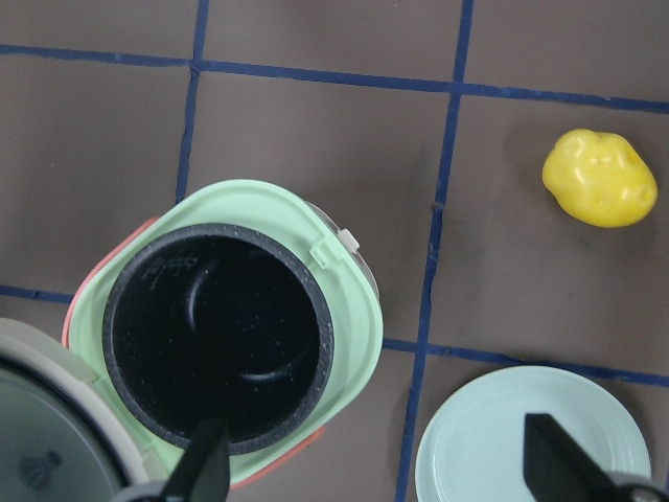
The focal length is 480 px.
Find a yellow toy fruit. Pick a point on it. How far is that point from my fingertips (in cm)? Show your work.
Where the fingertips would meet: at (373, 429), depth ≈ 16.0 cm
Yellow toy fruit: at (596, 175), depth ≈ 38.0 cm
Forward = object depth - fingertip depth = 38.0 - 16.0 = 22.0 cm
Right of the fingertips ≈ 19.1 cm
Down from the fingertips ≈ -11.7 cm
Total distance = √(forward² + right² + down²) = √(22.0² + 19.1² + (-11.7)²) = 31.4 cm
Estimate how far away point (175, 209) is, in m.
0.304
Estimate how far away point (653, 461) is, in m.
0.433
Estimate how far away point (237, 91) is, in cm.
45.2
